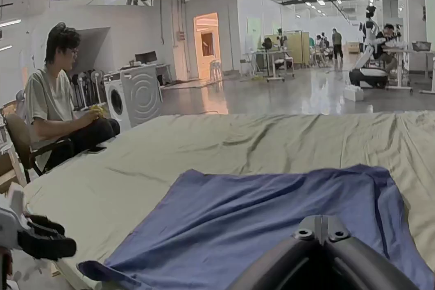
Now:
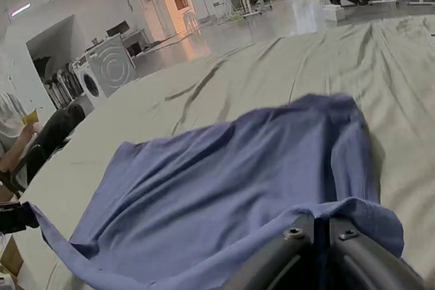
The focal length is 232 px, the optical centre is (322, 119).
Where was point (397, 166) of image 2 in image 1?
[418, 213]
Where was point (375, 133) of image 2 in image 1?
[403, 193]
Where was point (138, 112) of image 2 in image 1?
[192, 146]
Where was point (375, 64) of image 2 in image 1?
[401, 149]
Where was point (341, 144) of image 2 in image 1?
[384, 197]
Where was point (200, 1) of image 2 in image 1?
[228, 54]
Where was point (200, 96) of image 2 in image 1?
[259, 149]
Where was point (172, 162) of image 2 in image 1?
[248, 195]
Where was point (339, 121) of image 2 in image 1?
[380, 184]
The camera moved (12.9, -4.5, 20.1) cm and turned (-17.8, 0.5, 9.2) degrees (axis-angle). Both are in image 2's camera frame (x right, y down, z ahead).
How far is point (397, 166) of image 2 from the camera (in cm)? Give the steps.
In image 1: (418, 213)
Lens distortion: too large to triangulate
Estimated depth: about 31.8 cm
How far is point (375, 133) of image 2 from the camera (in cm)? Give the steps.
In image 1: (403, 193)
Lens distortion: too large to triangulate
Estimated depth: about 38.1 cm
